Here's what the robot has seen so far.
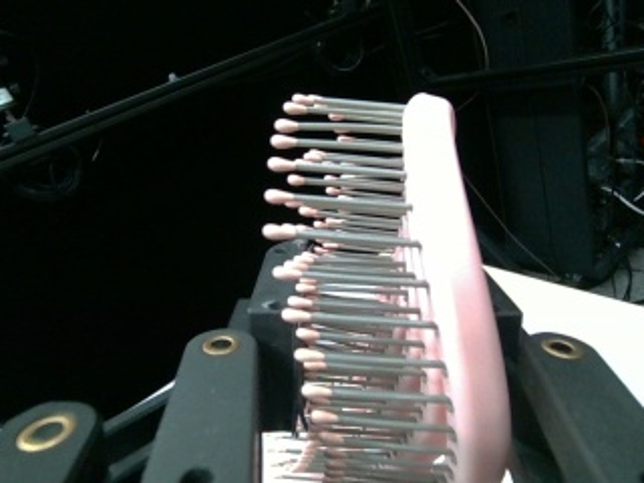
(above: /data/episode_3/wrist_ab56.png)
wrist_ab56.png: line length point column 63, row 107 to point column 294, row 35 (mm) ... 548
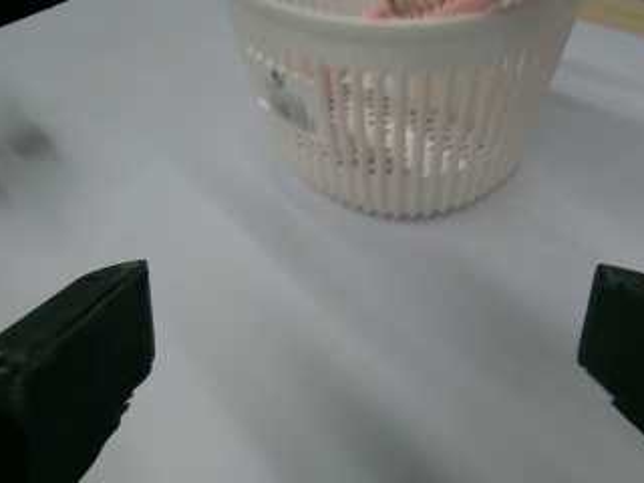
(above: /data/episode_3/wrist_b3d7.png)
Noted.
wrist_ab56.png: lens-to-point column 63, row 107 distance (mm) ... 872
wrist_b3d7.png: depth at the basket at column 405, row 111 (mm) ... 162
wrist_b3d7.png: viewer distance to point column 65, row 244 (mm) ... 239
